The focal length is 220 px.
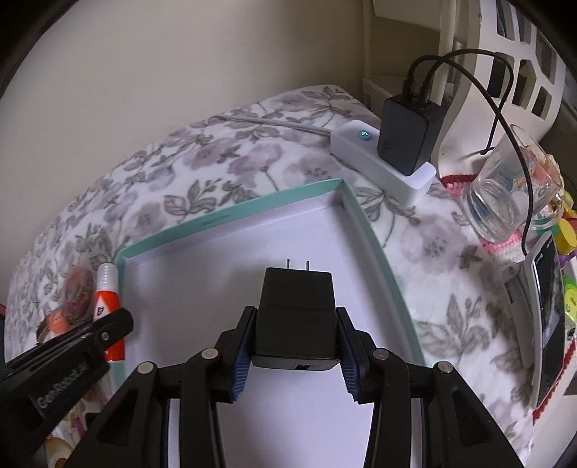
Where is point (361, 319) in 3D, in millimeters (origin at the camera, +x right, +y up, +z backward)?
(50, -48, -152)

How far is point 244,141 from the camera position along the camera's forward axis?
10.59 inches

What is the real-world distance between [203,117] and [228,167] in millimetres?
199

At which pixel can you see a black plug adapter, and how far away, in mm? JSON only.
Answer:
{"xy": [294, 317], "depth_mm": 102}

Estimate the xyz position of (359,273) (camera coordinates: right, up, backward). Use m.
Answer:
(0.052, -0.016, -0.168)

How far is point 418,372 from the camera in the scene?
67 mm

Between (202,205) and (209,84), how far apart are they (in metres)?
0.27

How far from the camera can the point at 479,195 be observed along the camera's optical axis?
175mm

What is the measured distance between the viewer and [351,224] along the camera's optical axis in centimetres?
18.8

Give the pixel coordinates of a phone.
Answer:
(546, 317)

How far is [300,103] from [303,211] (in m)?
0.24

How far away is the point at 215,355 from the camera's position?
0.240 feet

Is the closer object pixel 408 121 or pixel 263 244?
pixel 408 121

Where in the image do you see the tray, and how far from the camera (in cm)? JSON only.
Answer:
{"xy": [231, 216], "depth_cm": 18.6}

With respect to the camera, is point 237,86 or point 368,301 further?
point 237,86

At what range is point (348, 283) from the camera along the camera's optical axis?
0.545 feet

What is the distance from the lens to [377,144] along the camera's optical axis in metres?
0.18

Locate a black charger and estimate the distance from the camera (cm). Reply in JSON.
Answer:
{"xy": [390, 158], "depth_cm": 17.7}

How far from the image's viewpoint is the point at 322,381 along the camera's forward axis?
13.5cm

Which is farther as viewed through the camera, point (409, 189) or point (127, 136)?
point (127, 136)

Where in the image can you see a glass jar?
(505, 194)
